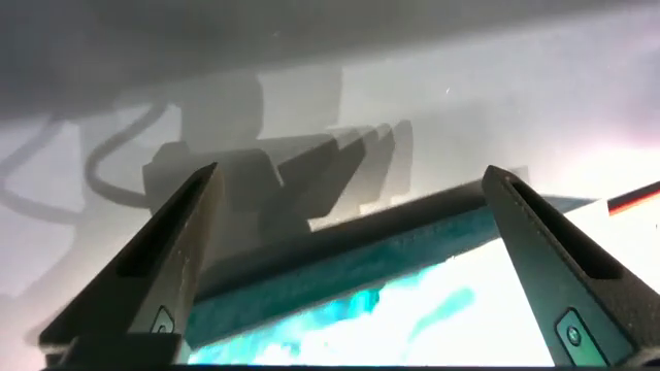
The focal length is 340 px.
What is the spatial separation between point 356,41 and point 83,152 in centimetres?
14.3

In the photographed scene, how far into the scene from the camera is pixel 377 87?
18.9 centimetres

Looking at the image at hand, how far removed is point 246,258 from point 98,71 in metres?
0.109

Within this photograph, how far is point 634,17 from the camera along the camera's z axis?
25.5cm

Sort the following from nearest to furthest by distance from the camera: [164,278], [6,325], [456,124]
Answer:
[164,278] → [6,325] → [456,124]

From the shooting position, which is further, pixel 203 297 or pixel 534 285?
pixel 203 297

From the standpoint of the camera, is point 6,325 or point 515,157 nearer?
point 6,325

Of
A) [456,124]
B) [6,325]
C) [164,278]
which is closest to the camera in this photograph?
[164,278]

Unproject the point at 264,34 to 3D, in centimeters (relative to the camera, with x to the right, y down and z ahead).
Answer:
(-3.5, -7.8, 16.9)

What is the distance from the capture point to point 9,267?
14.0 cm

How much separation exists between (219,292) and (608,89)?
296 mm

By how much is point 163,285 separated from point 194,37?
0.128 metres

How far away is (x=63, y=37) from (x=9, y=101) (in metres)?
0.035

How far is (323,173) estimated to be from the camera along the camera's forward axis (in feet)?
0.598

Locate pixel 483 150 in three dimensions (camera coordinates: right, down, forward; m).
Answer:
(0.093, -0.024, 0.212)

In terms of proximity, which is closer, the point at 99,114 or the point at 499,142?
the point at 99,114

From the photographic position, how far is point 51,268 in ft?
0.471

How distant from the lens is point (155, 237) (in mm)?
88

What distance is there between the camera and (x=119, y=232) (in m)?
0.151

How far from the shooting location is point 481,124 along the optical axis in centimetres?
21.1

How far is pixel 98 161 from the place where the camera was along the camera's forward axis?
14.9cm

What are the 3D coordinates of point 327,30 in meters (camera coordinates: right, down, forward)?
(-0.003, -0.084, 0.179)

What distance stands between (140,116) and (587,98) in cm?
28.3
